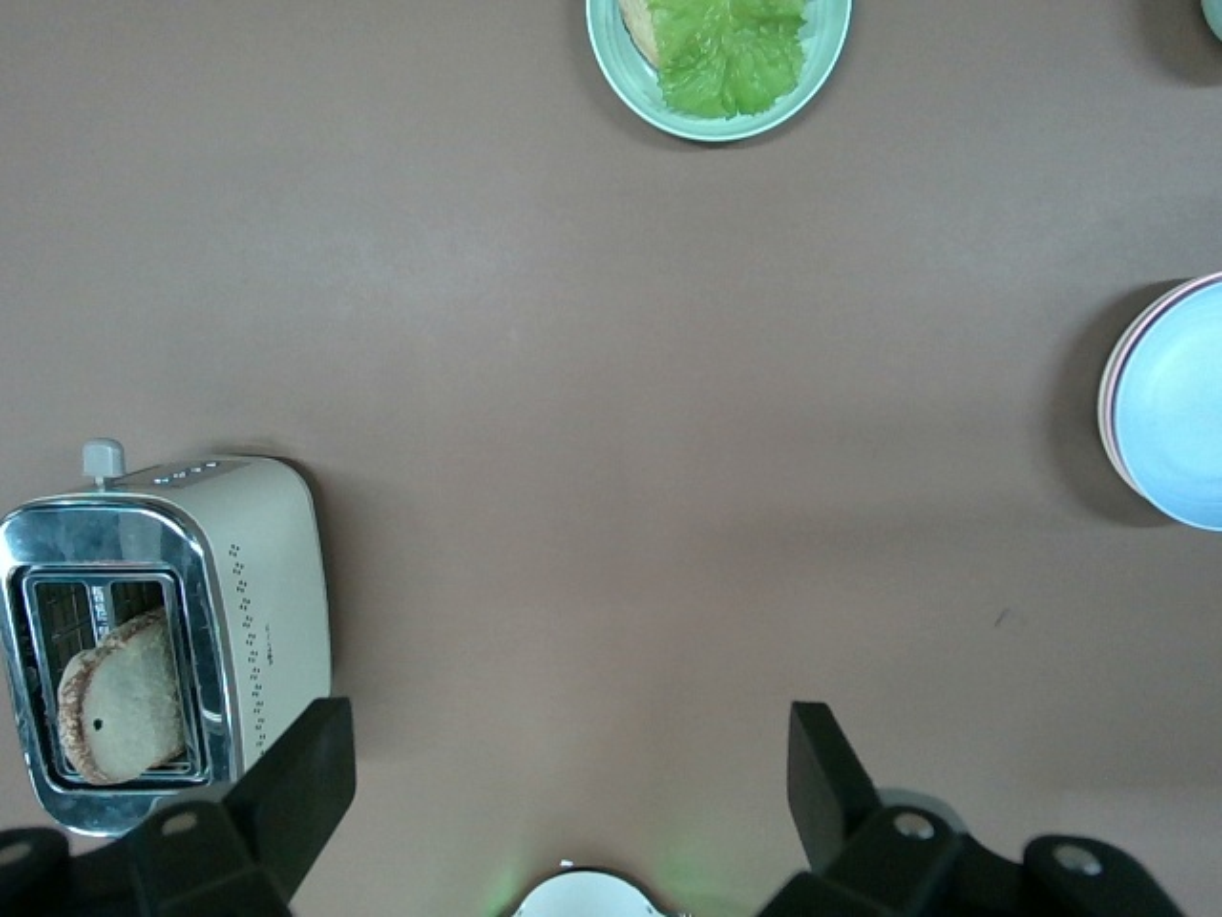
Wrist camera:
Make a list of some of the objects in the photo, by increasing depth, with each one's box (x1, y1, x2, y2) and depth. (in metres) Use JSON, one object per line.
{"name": "bread slice", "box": [57, 609, 185, 785], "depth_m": 0.470}
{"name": "silver toaster", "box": [0, 439, 330, 837], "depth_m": 0.506}
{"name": "green lettuce leaf", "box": [647, 0, 806, 118], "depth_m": 0.552}
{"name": "light blue plate", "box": [586, 0, 852, 141], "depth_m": 0.555}
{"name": "light blue plate", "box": [1113, 275, 1222, 531], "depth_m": 0.602}

